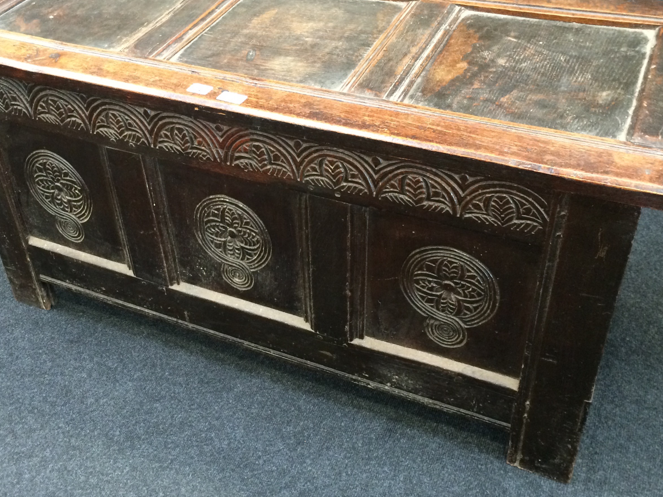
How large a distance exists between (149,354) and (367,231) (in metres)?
0.73

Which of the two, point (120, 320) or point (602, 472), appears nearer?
point (602, 472)

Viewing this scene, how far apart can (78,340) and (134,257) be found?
1.07 feet

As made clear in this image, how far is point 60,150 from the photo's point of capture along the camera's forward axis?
1672 mm

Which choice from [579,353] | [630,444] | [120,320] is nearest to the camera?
[579,353]

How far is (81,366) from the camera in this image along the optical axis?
187 cm

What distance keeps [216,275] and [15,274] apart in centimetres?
62

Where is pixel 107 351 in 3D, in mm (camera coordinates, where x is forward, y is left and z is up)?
(1904, 551, -252)

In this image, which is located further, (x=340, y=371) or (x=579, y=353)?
(x=340, y=371)

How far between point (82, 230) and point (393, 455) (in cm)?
87

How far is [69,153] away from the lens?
65.6 inches

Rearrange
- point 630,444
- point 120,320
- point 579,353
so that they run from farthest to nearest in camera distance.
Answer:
point 120,320 → point 630,444 → point 579,353

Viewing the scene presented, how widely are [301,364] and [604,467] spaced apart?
2.15 feet

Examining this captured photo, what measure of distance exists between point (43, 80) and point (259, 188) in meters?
0.47

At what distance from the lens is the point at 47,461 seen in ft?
5.42

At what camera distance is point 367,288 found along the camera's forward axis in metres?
1.54

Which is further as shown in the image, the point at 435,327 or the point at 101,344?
the point at 101,344

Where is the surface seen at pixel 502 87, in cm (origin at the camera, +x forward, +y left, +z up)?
(141, -30, 28)

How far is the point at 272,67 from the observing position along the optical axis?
4.88 feet

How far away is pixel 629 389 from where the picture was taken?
70.3 inches

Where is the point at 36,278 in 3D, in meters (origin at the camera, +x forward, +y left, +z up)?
(1.97, 0.75, -0.08)

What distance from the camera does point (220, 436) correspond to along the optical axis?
1.70 meters

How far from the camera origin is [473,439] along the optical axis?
1682 mm
